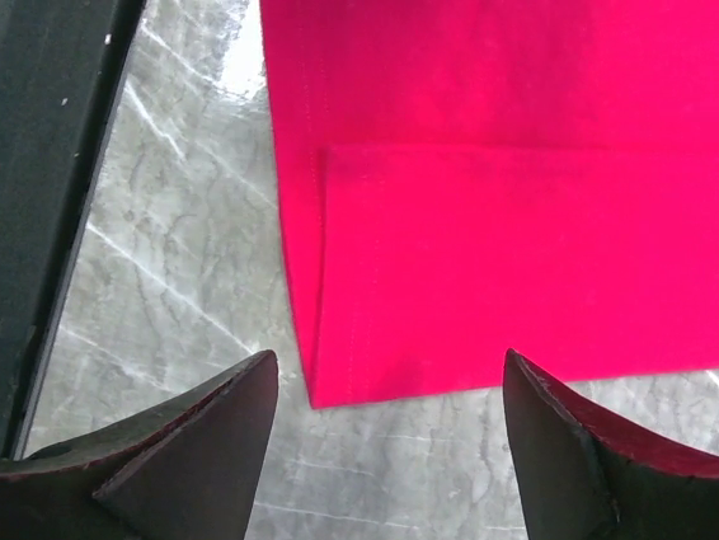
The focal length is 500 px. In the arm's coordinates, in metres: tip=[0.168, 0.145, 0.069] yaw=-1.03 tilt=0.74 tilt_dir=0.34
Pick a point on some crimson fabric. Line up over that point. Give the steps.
Crimson fabric: at (560, 181)
Where the gripper would land: (367, 323)
Error right in the picture ≈ 0.083 m
Error up in the picture ≈ 0.060 m
Picture right, in the arm's axes = (cos(yaw), sin(yaw)) = (cos(-1.03), sin(-1.03)) = (0.515, -0.857)
Picture up, in the arm's axes = (-sin(yaw), cos(yaw)) = (0.857, 0.515)
Move = error right * picture right + error up * picture up = 0.083 * (0.515, -0.857) + 0.060 * (0.857, 0.515) = (0.094, -0.040) m
Goal = tip + move = (0.168, 0.145) + (0.094, -0.040) = (0.262, 0.105) m
Distance to move = sqrt(0.094^2 + (-0.040)^2) = 0.102 m
Already lined up (within 0.02 m)? 0.102 >= 0.02, so no
